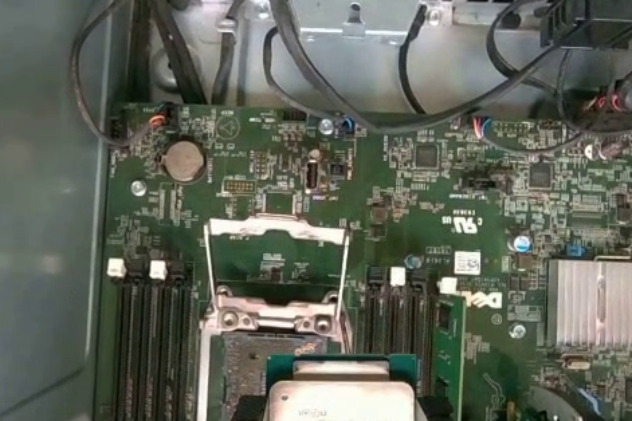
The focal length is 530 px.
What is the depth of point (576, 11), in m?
0.20
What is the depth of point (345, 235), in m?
0.27
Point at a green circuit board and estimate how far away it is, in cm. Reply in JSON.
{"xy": [431, 203], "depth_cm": 27.0}
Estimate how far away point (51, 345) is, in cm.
22.7
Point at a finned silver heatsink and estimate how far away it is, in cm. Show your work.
Location: (596, 298)
Opposite edges: (596, 347), (598, 262)
Size in the image = sqrt((598 - 596)^2 + (347 - 262)^2) = 85 px
Actual size: about 4.1 cm
Distance from the camera = focal length * actual size / size in the image = 530 * 4.1 / 85 = 25.6 cm
